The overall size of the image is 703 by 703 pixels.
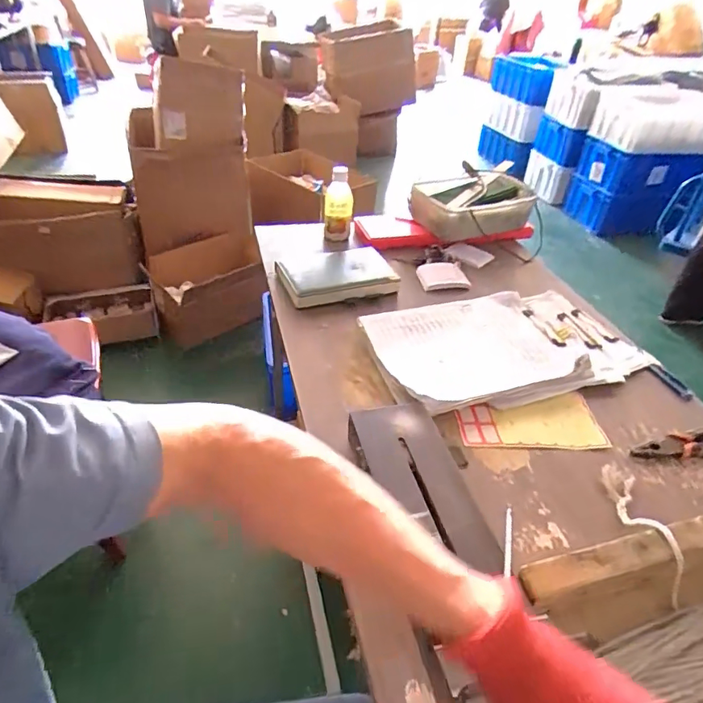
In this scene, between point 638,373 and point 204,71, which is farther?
point 204,71

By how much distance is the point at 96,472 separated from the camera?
0.823ft

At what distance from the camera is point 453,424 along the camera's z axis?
646mm

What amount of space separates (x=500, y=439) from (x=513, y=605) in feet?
1.297

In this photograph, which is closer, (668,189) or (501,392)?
(501,392)

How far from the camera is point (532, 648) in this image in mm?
253

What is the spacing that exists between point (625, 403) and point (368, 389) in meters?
0.376

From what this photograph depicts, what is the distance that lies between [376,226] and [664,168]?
1736mm

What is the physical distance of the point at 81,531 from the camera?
250 mm

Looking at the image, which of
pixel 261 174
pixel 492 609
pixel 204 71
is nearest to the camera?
pixel 492 609

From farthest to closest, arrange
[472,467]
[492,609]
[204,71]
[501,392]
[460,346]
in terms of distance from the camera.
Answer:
[204,71], [460,346], [501,392], [472,467], [492,609]

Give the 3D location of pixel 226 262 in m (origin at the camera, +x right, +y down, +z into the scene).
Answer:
(-0.438, -0.311, 1.666)

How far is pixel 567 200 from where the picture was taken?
2478 millimetres

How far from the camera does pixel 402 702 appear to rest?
0.412 meters

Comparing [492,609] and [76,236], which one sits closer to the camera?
[492,609]

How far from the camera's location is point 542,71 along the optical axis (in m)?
2.417

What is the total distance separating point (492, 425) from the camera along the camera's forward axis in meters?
0.660

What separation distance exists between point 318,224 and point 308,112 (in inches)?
63.47

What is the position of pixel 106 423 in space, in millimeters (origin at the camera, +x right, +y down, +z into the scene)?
(-141, 41, 275)

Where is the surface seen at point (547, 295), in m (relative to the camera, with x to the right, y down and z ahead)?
(0.357, -0.103, 0.887)

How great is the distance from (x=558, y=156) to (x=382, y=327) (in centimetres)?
222.7

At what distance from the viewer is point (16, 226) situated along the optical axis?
5.280 feet

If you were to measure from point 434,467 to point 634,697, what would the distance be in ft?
1.072
